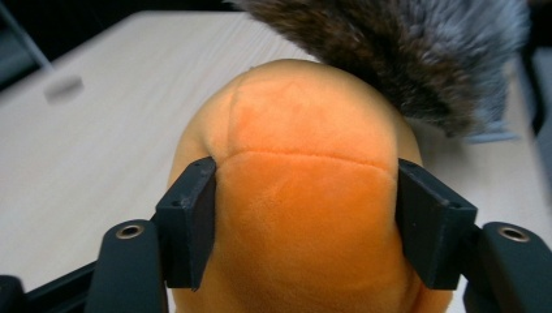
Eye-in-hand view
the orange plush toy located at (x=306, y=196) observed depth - 8.1 centimeters
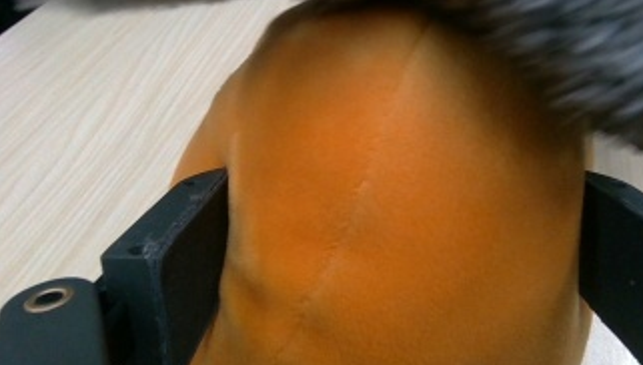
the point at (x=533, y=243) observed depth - 7.2 centimeters
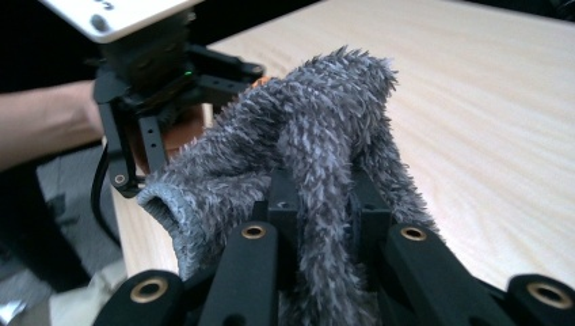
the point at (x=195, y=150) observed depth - 9.7 centimeters
